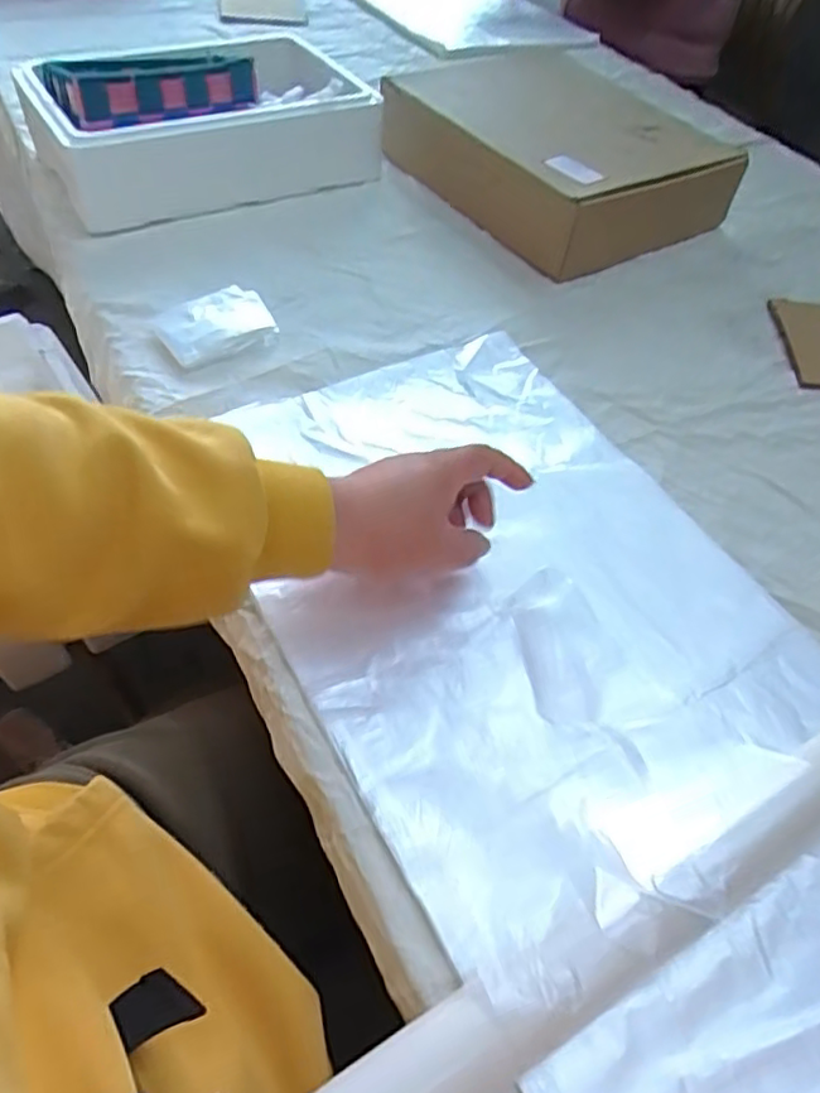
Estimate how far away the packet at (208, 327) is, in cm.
60.9
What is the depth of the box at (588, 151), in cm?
75.4
